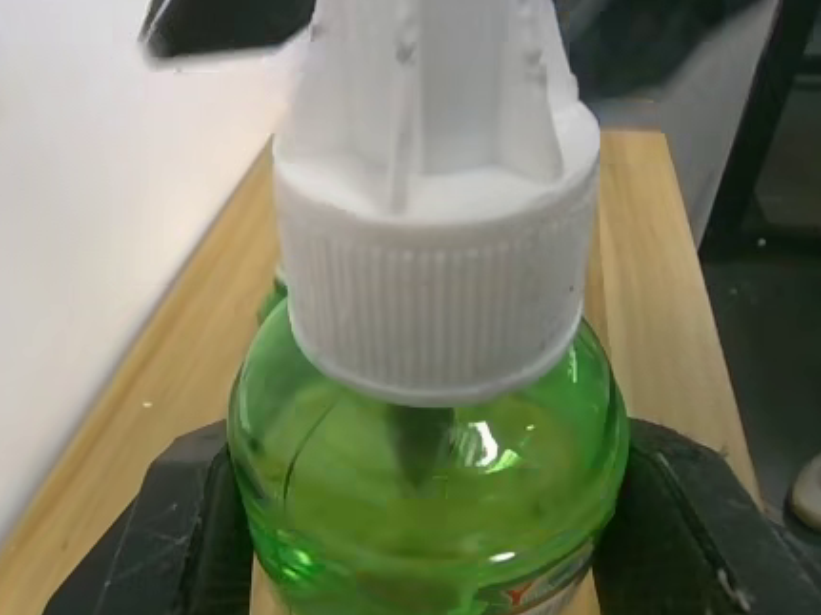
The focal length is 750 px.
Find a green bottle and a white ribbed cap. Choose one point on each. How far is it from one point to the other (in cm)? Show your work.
Green bottle: at (429, 423), depth ≈ 6.6 cm
White ribbed cap: at (439, 139), depth ≈ 5.4 cm
Offset across the image ≈ 2.1 cm
Depth offset = 6.6 − 5.4 = 1.2 cm
Distance = √(offset across the image² + depth offset²) = √(2.1² + 1.2²) = 2.4 cm
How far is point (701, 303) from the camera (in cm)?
39.2
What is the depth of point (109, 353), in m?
0.39
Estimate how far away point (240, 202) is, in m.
0.51
